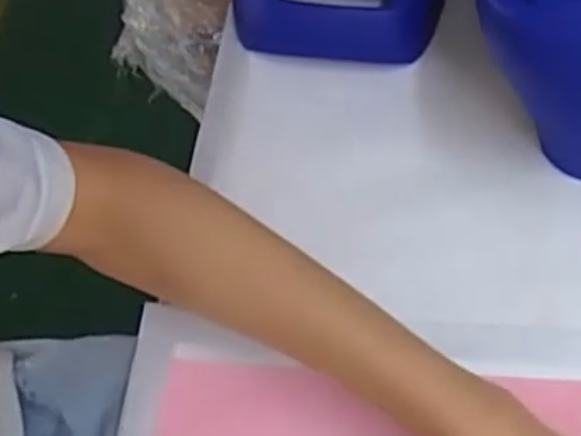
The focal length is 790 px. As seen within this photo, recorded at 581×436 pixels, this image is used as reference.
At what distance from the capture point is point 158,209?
407 mm

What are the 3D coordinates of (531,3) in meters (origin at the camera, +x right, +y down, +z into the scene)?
(0.122, -0.109, 0.384)

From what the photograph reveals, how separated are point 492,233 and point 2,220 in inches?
10.57

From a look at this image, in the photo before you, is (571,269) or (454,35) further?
(454,35)

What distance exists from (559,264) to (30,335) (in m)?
0.371

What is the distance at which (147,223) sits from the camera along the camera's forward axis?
1.323 ft

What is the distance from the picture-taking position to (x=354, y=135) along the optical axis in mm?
508

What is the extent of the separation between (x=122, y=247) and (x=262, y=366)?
4.09 inches

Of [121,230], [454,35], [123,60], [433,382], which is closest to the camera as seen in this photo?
[433,382]

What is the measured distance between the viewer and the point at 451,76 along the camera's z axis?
0.523 m

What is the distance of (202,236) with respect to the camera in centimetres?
40.0

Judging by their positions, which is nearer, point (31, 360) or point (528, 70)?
point (528, 70)

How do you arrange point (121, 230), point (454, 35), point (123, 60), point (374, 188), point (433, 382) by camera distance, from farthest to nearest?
point (123, 60)
point (454, 35)
point (374, 188)
point (121, 230)
point (433, 382)

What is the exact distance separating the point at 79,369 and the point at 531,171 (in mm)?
328

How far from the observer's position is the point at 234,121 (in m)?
0.522

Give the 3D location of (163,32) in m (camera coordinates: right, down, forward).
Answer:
(-0.210, -0.309, 1.334)

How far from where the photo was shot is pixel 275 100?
0.525 m

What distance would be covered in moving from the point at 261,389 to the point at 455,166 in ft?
0.589

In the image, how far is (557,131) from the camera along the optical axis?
1.498ft

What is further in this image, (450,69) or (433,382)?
(450,69)

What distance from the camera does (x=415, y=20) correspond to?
0.528 m

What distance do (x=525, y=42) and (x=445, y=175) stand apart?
0.115 m

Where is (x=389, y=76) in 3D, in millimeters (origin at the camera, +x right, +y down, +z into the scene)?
(67, -96, 528)
